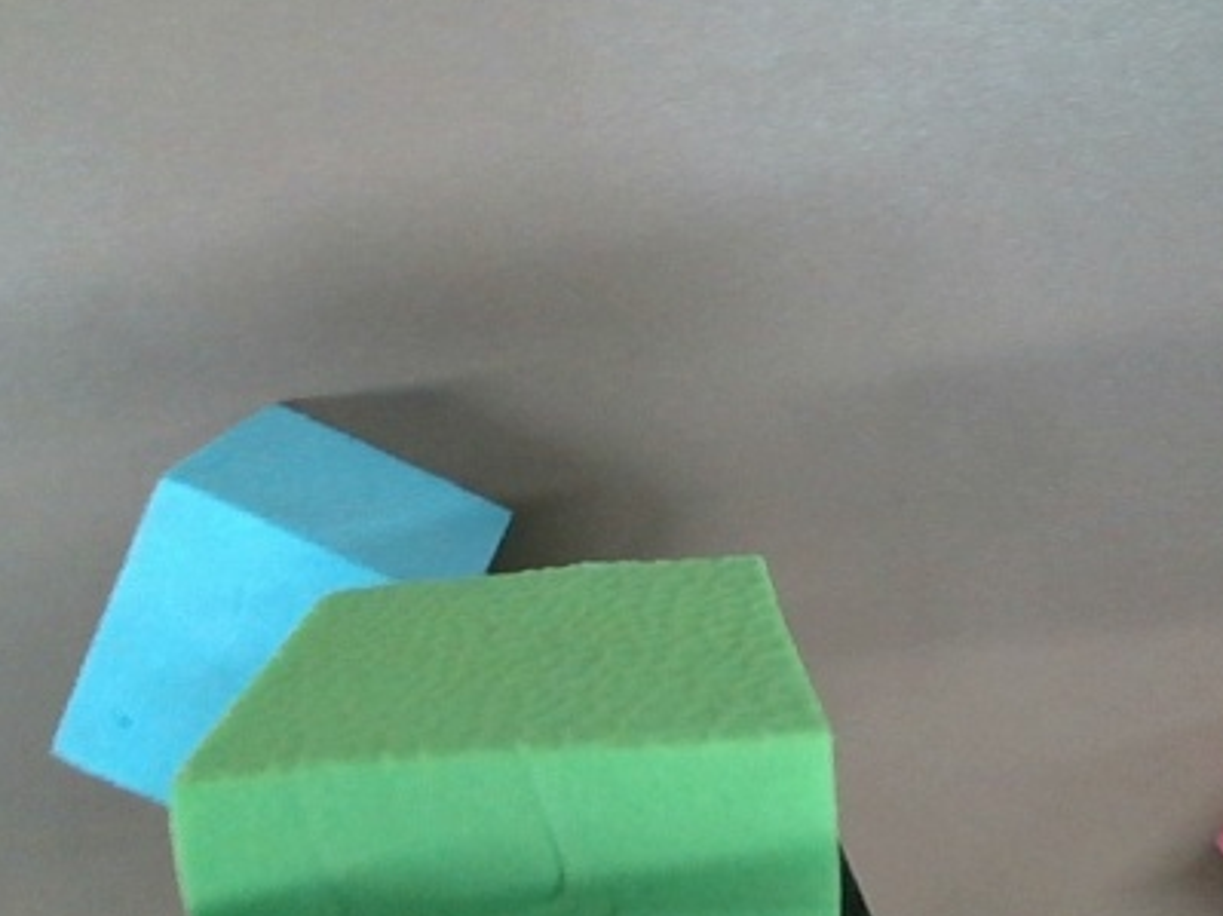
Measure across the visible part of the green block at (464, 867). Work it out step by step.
True size ≈ 6.0 cm
Endpoints: (181, 880), (836, 850)
Apparent size = √((836 − 181)² + (880 − 850)²) = 656 px
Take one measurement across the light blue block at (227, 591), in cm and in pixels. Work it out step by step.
True size ≈ 8.0 cm
Endpoints: (65, 709), (405, 463)
Apparent size = √((405 − 65)² + (709 − 463)²) = 420 px
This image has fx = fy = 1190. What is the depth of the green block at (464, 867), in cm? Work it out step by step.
Depth = focal length × true size ÷ apparent size = 1190 × 6.0 ÷ 656 = 10.9 cm
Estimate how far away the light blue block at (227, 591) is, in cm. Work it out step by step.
Depth = focal length × true size ÷ apparent size = 1190 × 8.0 ÷ 420 = 22.7 cm
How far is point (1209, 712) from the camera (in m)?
0.27
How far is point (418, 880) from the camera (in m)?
0.11
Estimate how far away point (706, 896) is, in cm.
10.9
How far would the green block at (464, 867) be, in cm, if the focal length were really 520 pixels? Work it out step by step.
Depth = focal length × true size ÷ apparent size = 520 × 6.0 ÷ 656 = 4.8 cm
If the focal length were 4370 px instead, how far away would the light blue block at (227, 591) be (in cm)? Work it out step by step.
Depth = focal length × true size ÷ apparent size = 4370 × 8.0 ÷ 420 = 83.2 cm
